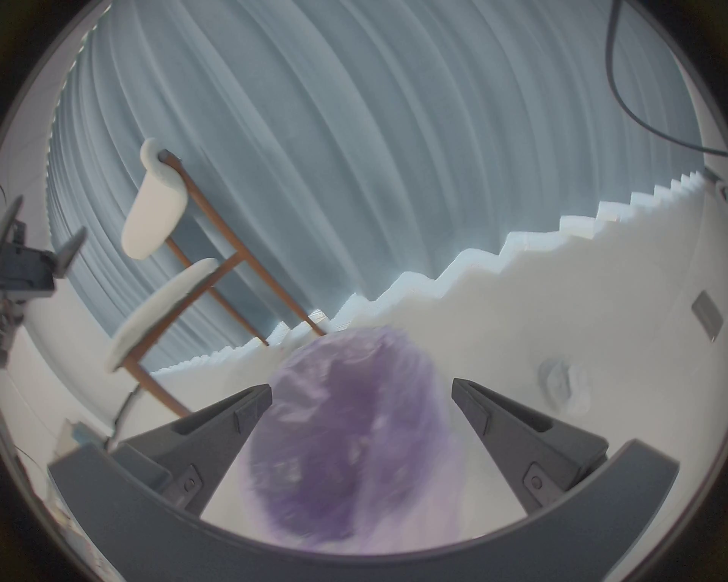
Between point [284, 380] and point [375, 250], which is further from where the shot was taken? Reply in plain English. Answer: Probably point [375, 250].
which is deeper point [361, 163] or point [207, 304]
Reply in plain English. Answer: Point [207, 304].
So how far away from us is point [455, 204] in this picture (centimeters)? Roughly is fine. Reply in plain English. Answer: I'd estimate 49 centimetres.
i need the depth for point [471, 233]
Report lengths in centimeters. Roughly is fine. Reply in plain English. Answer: Its depth is about 54 centimetres.
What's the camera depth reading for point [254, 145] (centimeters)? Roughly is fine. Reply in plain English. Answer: 42 centimetres or so.
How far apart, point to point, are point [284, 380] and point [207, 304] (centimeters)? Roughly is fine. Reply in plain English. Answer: Straight line: 76 centimetres.
